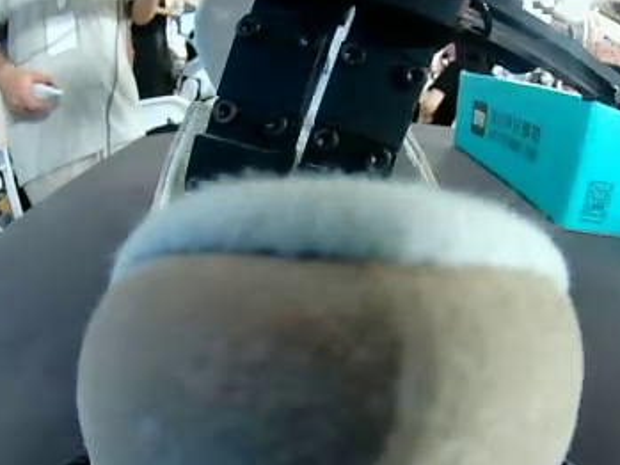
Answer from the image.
The surface at column 585, row 197 sits 30.7 centimeters from the camera.
How much farther the surface at column 190, row 75 is than the surface at column 535, row 183 from the camera: 251.9 centimeters.
Looking through the camera, the surface at column 265, row 105 is about 7.7 centimeters away.
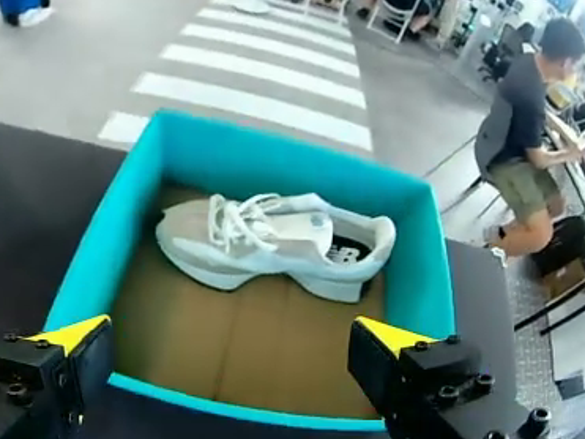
The surface at column 142, row 256 sits 39.4 centimeters from the camera.
How much farther the surface at column 167, row 93 is than the surface at column 120, row 376 from the camera: 155.4 centimeters.
Looking through the camera, the surface at column 213, row 97 is about 183.7 centimeters away.
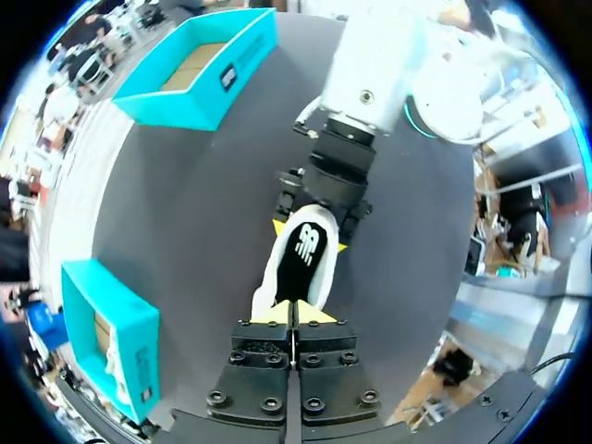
The surface at column 419, row 91 sits 36.2 centimeters from the camera.
How much farther the surface at column 182, row 195 is than the surface at column 347, row 383 from the camera: 30.1 centimeters.
Looking through the camera, the surface at column 155, row 149 is about 36.4 centimeters away.
